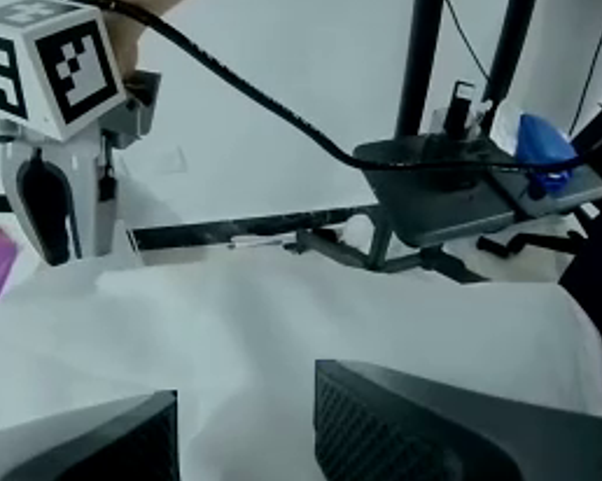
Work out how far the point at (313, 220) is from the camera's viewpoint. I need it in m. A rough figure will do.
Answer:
around 1.23 m
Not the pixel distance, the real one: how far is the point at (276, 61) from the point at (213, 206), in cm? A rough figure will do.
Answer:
around 52 cm
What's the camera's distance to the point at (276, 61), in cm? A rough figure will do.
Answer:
around 79 cm
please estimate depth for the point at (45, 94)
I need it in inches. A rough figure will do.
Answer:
around 6 in
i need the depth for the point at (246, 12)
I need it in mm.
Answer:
around 686 mm
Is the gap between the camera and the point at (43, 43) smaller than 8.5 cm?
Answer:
no
